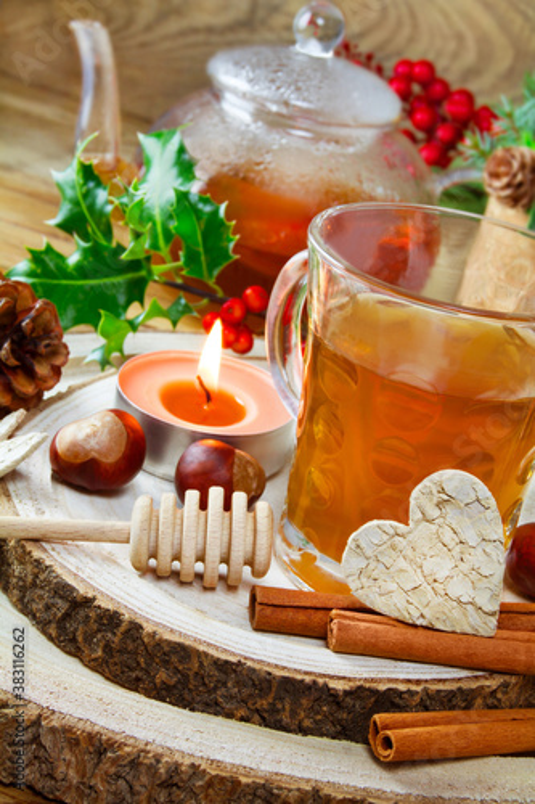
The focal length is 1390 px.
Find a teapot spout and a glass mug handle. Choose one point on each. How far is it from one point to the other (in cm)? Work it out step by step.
Teapot spout: at (97, 94), depth ≈ 72.0 cm
Glass mug handle: at (288, 330), depth ≈ 44.5 cm
Gap across the image ≈ 16.6 cm
Depth gap = 72.0 − 44.5 = 27.5 cm
Distance = √(gap across the image² + depth gap²) = √(16.6² + 27.5²) = 32.1 cm
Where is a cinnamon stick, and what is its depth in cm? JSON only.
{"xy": [296, 610], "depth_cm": 38.5}
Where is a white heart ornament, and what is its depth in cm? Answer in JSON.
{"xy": [434, 558], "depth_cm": 38.5}
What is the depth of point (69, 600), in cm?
38.3
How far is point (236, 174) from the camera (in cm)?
58.5
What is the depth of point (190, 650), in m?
0.371
